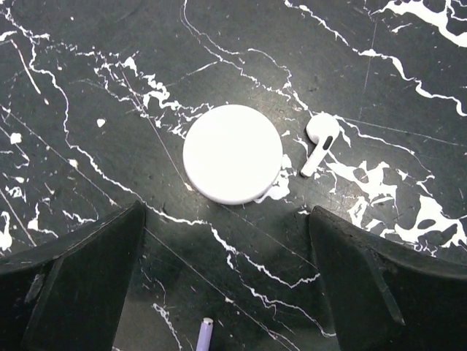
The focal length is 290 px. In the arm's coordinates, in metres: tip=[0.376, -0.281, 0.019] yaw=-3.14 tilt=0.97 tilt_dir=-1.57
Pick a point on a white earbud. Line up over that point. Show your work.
White earbud: at (323, 126)
Going straight down, the gripper lands at: (224, 213)
Error right in the image ≈ 0.051 m
Error up in the image ≈ 0.046 m
Image right, in the arm's axes = (cos(yaw), sin(yaw)) = (cos(-3.14), sin(-3.14)) = (-1.000, -0.002)
Image up, in the arm's axes = (-sin(yaw), cos(yaw)) = (0.002, -1.000)
Move = error right × image right + error up × image up = 0.051 × (-1.000, -0.002) + 0.046 × (0.002, -1.000) = (-0.051, -0.046) m
Goal = tip + move = (0.376, -0.281) + (-0.051, -0.046) = (0.325, -0.327) m
Length of the move = √((-0.051)² + (-0.046)²) = 0.069 m
Lined up to begin with (within 0.02 m)? 0.069 ≥ 0.02, so no
